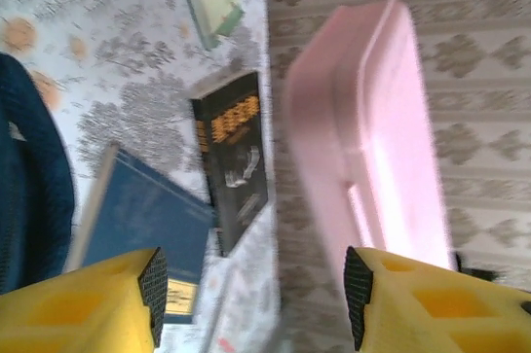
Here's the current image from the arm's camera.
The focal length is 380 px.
toward the black book at [227, 102], the camera-relative depth direction for the blue book at [135, 211]: farther
Relative to the pink case at [357, 121], the black book at [227, 102] in camera depth is farther.
The vertical direction in the picture that takes the black book at [227, 102] to the blue book at [135, 211] is down.
As viewed by the camera, the gripper fingers sit, relative to the pink case at [357, 121], on the left.
Compared with the pink case at [357, 121], the black book at [227, 102] sits to the left in the photo.
Taking the blue book at [135, 211] as reference, the black book at [227, 102] appears on the right side in the photo.
